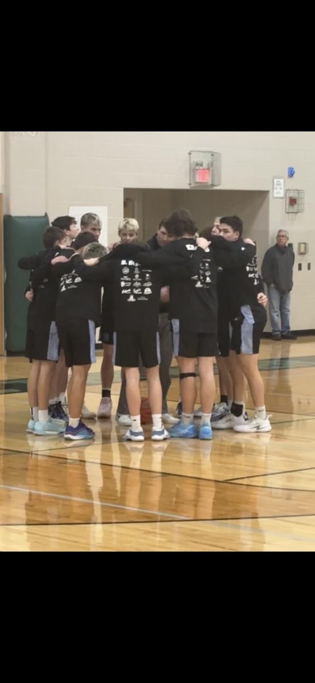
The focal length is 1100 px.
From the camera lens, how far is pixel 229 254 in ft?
27.7

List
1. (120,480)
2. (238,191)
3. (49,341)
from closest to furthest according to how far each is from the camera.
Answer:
(120,480) < (49,341) < (238,191)

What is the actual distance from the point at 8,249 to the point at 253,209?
4.86 meters

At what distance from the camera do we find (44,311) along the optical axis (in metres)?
8.59

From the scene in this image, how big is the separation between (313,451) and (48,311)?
231cm

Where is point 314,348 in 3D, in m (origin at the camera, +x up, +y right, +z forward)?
(-0.11, 2.33, 16.39)

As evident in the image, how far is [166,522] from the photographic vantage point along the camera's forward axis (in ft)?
19.4

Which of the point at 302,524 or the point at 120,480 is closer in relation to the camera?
the point at 302,524

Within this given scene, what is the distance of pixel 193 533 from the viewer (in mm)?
5637

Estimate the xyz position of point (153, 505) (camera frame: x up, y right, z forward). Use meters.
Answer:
(-0.94, -0.02, 6.34)

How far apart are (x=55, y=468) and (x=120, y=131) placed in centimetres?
341

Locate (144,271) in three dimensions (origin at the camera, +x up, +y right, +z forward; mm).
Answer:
(517, -99, 8164)

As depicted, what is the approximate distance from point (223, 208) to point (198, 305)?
33.6 ft

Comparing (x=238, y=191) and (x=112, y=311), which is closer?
(x=112, y=311)

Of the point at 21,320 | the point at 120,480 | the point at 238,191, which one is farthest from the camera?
the point at 238,191

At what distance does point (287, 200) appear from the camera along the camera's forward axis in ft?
59.5

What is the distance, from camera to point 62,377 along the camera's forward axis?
9305 mm

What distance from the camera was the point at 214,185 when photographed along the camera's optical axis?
17172mm

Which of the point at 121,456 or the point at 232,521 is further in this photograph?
the point at 121,456

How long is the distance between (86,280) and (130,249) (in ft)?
1.33

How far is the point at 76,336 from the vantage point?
8188mm

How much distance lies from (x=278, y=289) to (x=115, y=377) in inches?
234

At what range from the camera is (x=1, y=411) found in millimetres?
10008
